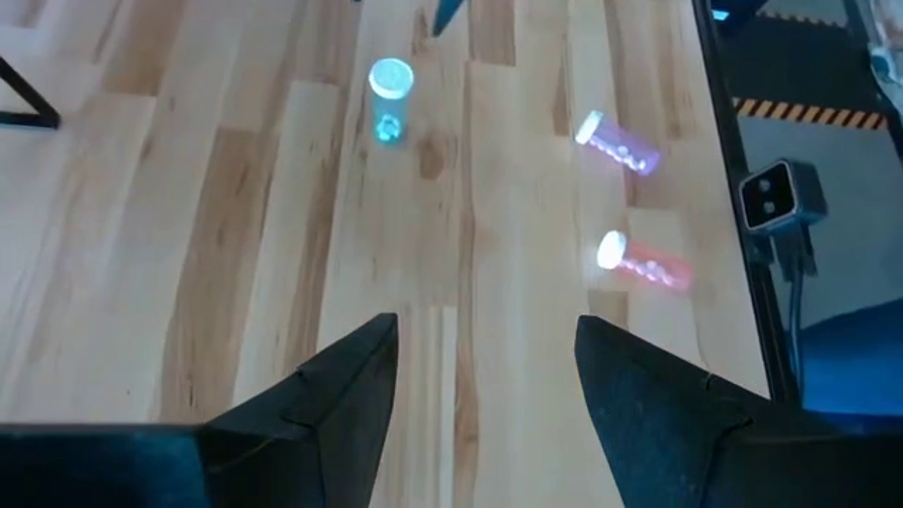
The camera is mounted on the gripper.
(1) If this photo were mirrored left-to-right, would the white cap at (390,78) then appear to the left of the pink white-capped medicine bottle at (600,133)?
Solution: no
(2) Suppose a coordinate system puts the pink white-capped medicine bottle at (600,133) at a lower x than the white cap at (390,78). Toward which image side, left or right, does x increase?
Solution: left
